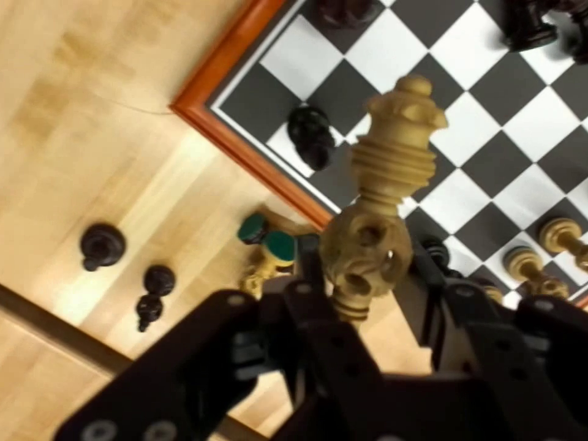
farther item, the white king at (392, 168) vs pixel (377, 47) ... pixel (377, 47)
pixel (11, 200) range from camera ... 0.346 m
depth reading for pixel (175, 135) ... 0.326 m
